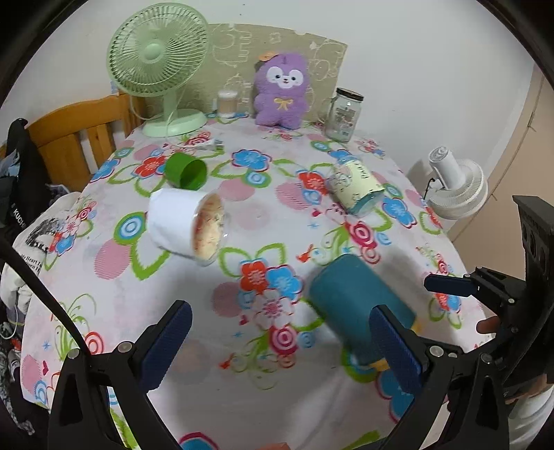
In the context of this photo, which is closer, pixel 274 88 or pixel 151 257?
pixel 151 257

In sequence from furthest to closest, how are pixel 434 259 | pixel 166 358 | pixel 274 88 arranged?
pixel 274 88
pixel 434 259
pixel 166 358

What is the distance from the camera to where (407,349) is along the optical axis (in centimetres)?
6.7

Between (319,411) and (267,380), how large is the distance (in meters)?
0.06

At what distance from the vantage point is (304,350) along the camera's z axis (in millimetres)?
181

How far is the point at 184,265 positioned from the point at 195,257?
31 millimetres

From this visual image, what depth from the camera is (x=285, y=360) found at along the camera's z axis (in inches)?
6.77

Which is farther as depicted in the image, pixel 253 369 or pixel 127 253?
pixel 127 253

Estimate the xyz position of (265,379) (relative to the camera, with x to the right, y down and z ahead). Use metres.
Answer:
(-0.012, 0.121, 0.158)

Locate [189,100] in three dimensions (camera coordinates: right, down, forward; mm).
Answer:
(-263, -413, 483)

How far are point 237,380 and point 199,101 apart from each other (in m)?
0.66

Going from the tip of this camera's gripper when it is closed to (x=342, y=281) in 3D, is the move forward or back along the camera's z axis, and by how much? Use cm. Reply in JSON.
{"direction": "forward", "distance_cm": 4.6}

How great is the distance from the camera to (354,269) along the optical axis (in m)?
0.18

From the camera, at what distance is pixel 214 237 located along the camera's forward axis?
0.24 m

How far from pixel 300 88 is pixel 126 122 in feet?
1.68

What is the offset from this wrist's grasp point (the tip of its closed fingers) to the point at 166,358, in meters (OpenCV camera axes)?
(-0.050, 0.018, -0.056)

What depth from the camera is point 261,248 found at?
0.813ft

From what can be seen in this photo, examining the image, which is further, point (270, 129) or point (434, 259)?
point (270, 129)

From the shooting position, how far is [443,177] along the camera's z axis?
0.59 metres

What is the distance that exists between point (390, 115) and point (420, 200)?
393 mm

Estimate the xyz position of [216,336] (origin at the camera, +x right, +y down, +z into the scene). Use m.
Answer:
(-0.058, 0.087, 0.176)

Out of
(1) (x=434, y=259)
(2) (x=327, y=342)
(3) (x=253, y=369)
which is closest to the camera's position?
(3) (x=253, y=369)

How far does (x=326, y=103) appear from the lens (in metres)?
0.54

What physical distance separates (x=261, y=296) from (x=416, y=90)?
0.81m

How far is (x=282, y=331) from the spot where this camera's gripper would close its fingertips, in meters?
0.08

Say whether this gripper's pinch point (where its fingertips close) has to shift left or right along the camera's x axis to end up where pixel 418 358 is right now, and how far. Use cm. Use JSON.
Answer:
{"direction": "right", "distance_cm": 5.4}

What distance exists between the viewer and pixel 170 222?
180 millimetres
